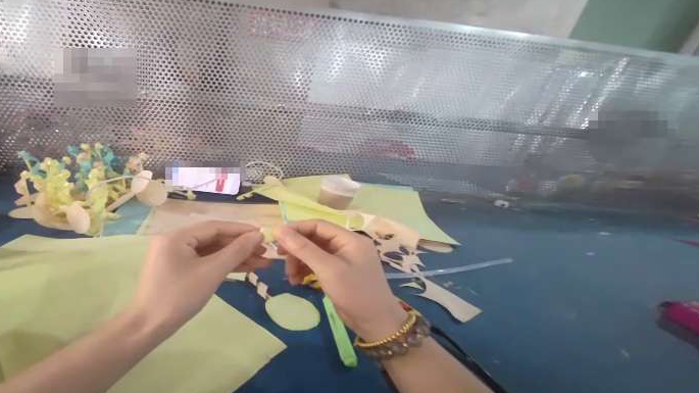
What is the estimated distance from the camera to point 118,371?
0.563 ft

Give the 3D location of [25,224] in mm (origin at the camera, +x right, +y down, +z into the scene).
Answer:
(-478, 64, 369)

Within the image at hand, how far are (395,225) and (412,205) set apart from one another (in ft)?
0.68

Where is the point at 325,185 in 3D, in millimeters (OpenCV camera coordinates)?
(-46, -26, 613)

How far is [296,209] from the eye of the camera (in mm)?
591

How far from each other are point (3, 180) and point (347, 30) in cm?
78.5

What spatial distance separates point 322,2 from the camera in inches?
65.98

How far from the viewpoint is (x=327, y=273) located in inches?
9.80

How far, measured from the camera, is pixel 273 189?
654 mm

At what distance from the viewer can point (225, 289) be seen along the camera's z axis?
1.167 feet

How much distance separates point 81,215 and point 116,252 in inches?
5.87

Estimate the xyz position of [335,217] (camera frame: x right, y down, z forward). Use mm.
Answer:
(-28, 46, 578)

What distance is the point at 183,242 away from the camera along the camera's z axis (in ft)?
0.71

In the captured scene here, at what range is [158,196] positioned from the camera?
0.49 meters

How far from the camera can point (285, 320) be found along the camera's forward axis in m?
0.34
